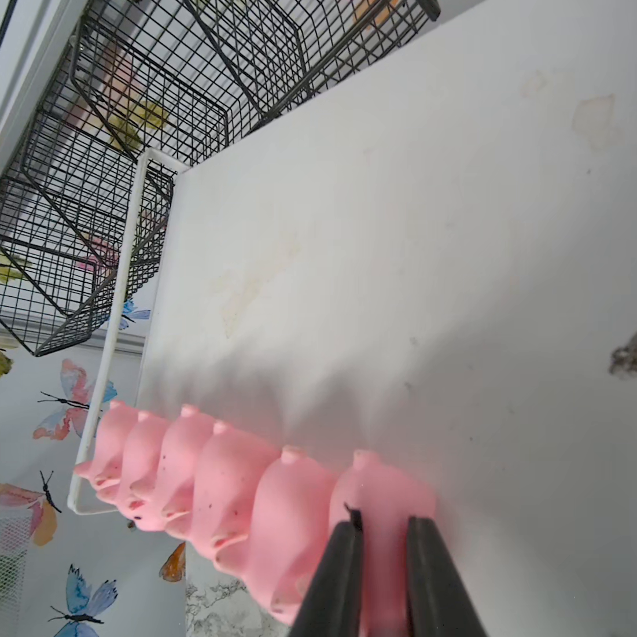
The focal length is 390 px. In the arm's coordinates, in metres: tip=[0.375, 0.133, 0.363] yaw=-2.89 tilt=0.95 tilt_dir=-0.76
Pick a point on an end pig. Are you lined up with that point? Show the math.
End pig: pixel (380, 496)
Going straight down, the gripper lands at: (376, 546)
Offset right in the picture ≈ 0.002 m
Offset up in the picture ≈ 0.011 m
Picture right, in the arm's axes = (cos(yaw), sin(yaw)) = (cos(-2.89), sin(-2.89)) = (-0.969, -0.249)
Picture up, in the arm's axes = (-sin(yaw), cos(yaw)) = (0.249, -0.969)
Move = offset right × picture right + offset up × picture up = 0.002 × (-0.969, -0.249) + 0.011 × (0.249, -0.969) = (0.001, -0.011) m
New position = tip + move = (0.375, 0.133) + (0.001, -0.011) = (0.376, 0.122) m
Distance to move = √(0.001² + (-0.011)²) = 0.011 m
Lined up (within 0.02 m)? 0.011 < 0.02, so yes
